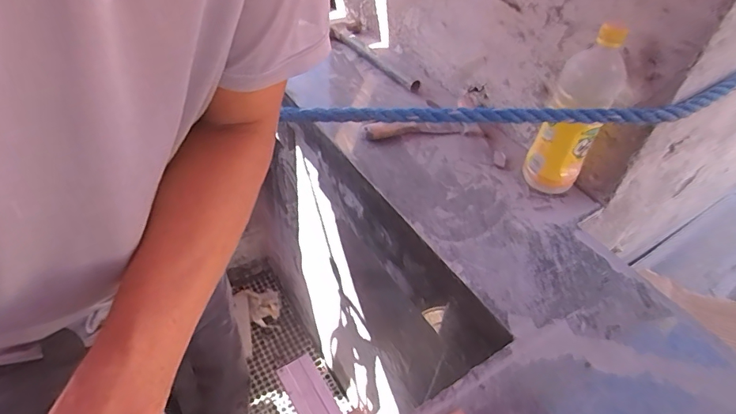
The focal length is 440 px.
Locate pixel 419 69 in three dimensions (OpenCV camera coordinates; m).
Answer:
(0.118, -0.312, 1.011)

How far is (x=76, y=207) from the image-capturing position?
0.761 feet

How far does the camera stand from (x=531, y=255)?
2.034 feet

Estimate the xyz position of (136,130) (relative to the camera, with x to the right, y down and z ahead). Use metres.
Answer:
(-0.118, -0.039, 0.229)

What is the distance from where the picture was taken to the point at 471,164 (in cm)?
76.3

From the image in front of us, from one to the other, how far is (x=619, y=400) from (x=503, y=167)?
0.40 meters

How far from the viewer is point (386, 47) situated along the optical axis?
42.77 inches

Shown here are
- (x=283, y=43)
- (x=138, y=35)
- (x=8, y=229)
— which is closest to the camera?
(x=138, y=35)

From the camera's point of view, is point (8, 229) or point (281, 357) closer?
point (8, 229)

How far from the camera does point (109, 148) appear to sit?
222 millimetres

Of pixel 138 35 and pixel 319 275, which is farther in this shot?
pixel 319 275

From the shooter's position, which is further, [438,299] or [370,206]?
[370,206]

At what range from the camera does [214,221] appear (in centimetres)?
31.7

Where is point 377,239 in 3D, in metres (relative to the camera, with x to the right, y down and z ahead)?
(0.017, 0.056, 0.757)

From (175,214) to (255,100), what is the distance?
0.321 ft

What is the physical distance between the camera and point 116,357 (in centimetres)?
26.8

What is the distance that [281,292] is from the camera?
1767mm

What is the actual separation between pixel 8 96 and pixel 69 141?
0.03m

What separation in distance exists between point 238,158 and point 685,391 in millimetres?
538

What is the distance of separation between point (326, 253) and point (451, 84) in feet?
1.96

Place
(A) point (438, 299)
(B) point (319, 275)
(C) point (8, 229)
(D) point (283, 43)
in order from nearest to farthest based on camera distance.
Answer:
(C) point (8, 229) → (D) point (283, 43) → (A) point (438, 299) → (B) point (319, 275)

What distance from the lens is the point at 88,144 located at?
212 millimetres

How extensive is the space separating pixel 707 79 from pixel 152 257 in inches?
26.00
